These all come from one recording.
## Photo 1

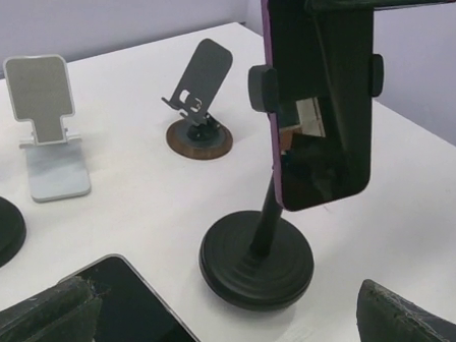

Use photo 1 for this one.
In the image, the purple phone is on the right.
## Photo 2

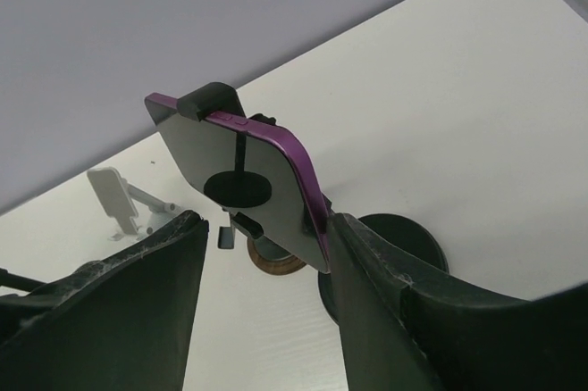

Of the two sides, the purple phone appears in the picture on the left.
